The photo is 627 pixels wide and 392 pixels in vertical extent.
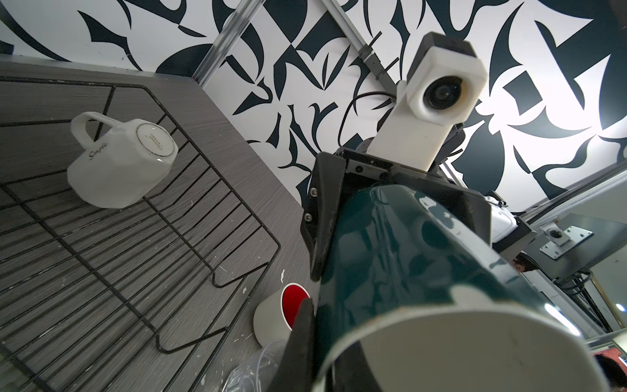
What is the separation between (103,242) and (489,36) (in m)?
0.915

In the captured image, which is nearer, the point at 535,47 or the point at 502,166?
the point at 535,47

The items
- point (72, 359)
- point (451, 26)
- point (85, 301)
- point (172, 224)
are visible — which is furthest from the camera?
point (451, 26)

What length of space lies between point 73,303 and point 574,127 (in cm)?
108.9

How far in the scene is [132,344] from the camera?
0.868ft

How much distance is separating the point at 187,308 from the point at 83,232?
6.55 inches

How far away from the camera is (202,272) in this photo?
14.82 inches

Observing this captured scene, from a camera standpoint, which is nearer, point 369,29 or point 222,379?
point 222,379

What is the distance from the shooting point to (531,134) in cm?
63.4

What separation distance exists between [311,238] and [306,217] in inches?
0.82

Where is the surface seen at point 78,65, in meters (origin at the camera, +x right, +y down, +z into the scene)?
(-0.488, -0.227, 0.436)

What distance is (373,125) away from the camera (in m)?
0.711

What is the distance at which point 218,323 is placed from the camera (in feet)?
1.160

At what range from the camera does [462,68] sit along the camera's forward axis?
0.117 m

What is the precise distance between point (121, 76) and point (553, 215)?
1.190m

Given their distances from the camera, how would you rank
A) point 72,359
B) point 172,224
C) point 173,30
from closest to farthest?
point 72,359 < point 172,224 < point 173,30

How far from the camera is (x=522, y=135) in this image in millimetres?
639

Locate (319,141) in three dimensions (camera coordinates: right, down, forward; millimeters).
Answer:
(-6, -148, 756)

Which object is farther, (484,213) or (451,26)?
(451,26)

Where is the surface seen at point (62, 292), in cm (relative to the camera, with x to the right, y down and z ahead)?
(-29.0, 11.0, 24.5)

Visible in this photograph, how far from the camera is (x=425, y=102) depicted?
5.31 inches

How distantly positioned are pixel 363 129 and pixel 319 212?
25.31 inches

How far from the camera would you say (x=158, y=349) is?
27.8cm
